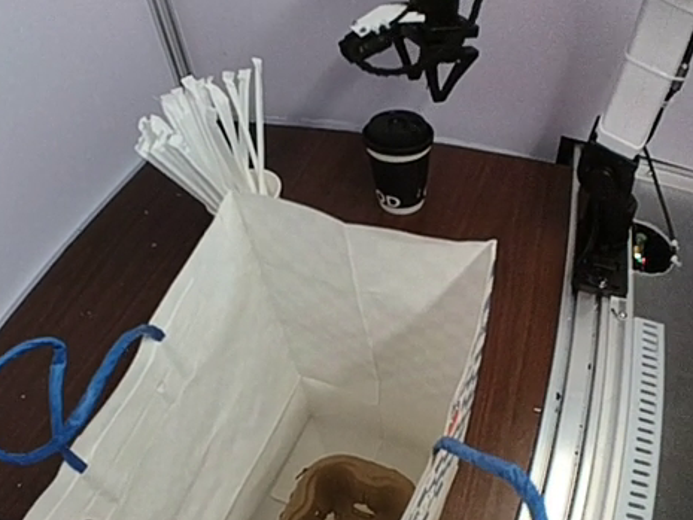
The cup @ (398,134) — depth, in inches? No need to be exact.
22 inches.
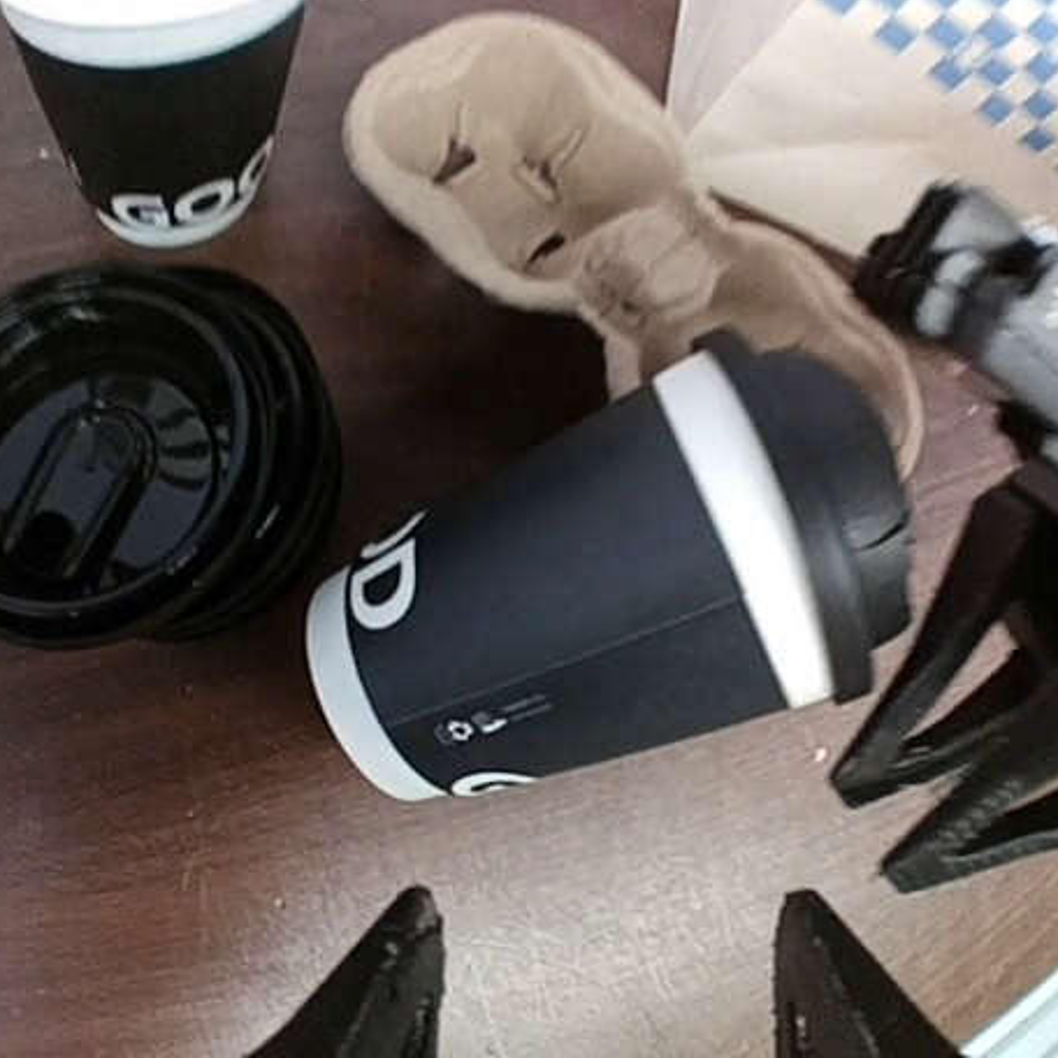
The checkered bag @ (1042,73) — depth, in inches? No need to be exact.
8 inches.
